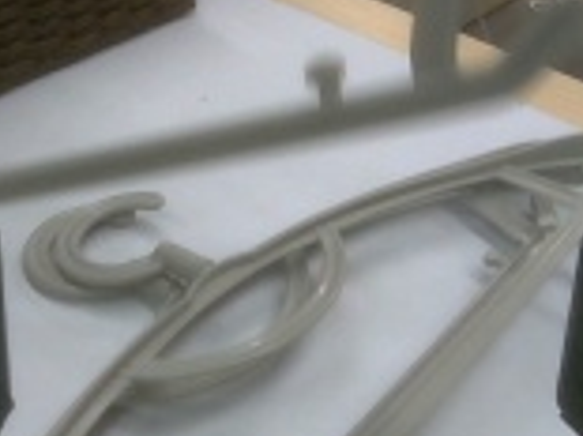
Pixel (28, 92) has a depth from the camera of 47.6cm.
From the viewpoint of this photo, pixel (310, 159) is 44.8cm away.
Looking through the camera, pixel (99, 140) is about 44.4cm away.
The z-distance from the camera to pixel (152, 419) is 30.7cm.
Behind pixel (547, 355), at a greater camera distance, sits pixel (167, 80), by 14.6cm.
Measured from the camera, pixel (144, 246) is 38.0cm away.
